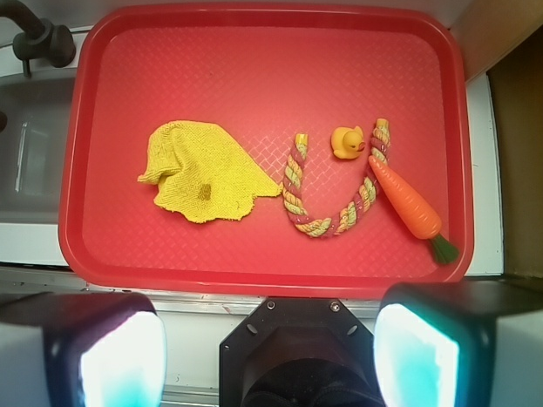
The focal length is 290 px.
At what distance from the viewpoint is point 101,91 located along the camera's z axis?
0.308 metres

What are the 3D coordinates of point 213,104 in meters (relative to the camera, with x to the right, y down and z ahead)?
(-0.063, -0.108, 0.310)

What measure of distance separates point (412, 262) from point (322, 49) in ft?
0.819

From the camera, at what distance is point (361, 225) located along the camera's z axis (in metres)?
0.296

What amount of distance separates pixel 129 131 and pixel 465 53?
374 millimetres

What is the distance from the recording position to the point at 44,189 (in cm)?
31.1

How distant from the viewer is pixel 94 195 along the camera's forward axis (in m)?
0.295

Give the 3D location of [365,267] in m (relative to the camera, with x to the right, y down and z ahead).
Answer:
(0.095, 0.064, 0.292)

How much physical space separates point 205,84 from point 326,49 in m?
0.141

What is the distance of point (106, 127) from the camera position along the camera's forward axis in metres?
0.304

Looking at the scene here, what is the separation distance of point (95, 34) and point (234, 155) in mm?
218

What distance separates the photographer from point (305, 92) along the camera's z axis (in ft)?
1.025

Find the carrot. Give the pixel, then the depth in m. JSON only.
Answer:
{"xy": [406, 200], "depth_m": 0.274}

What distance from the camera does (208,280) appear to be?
27.6 centimetres

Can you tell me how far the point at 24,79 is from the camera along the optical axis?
32.5cm
